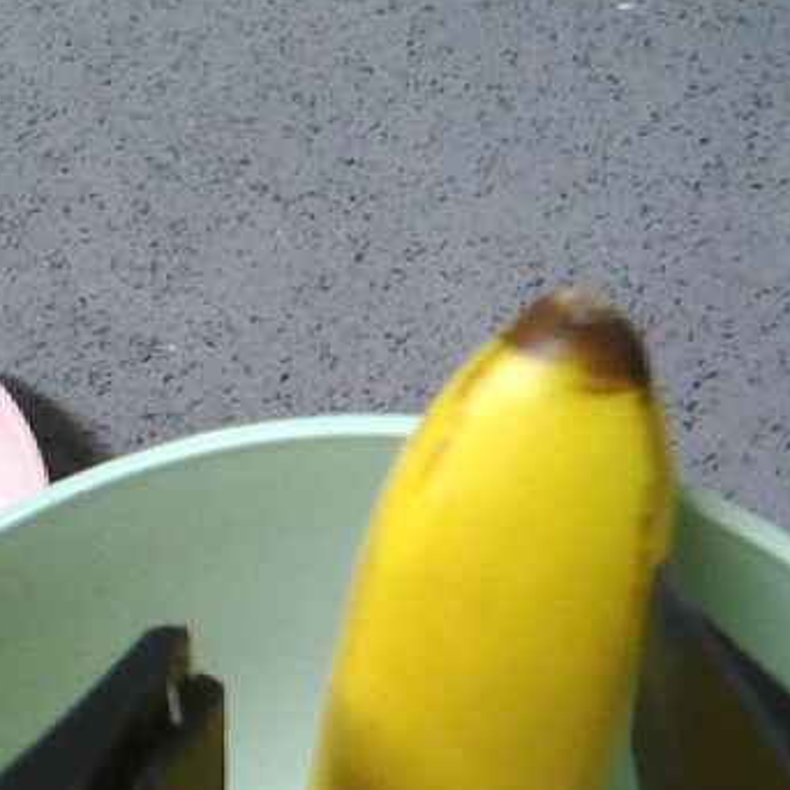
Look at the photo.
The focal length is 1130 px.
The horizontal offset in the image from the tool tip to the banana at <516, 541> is 10 millimetres to the right.
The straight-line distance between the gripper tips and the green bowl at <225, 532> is 71 millimetres.
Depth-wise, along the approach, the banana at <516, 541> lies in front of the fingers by 17 millimetres.
